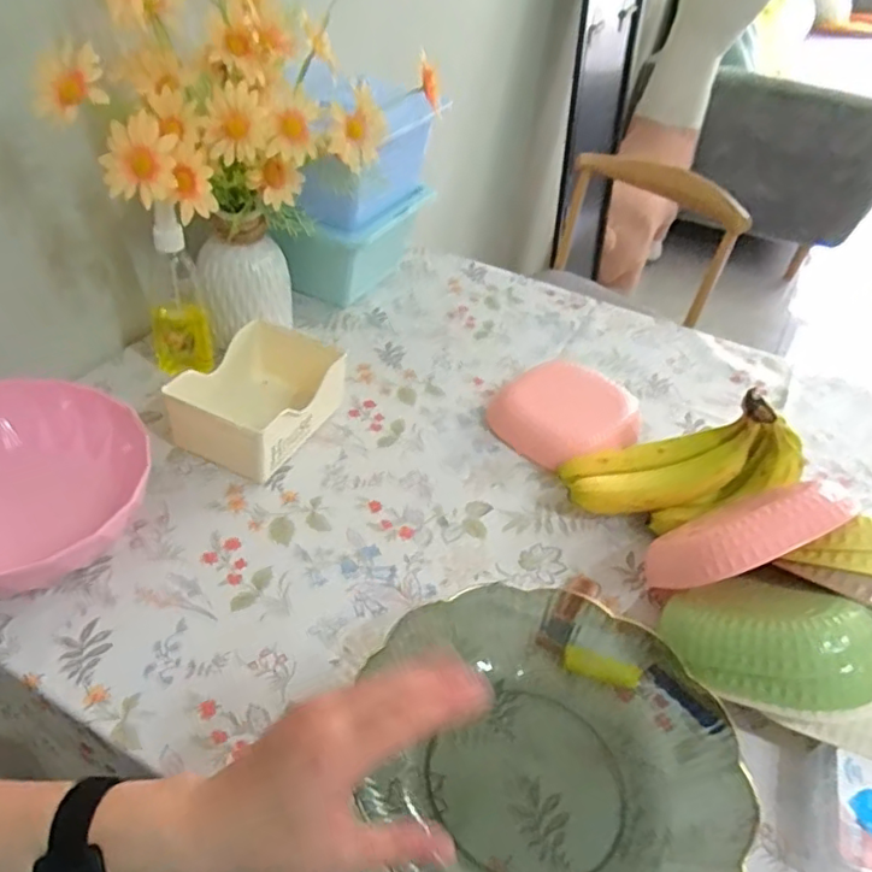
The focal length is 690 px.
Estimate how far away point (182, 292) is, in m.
0.685
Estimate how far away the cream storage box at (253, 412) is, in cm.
68.1
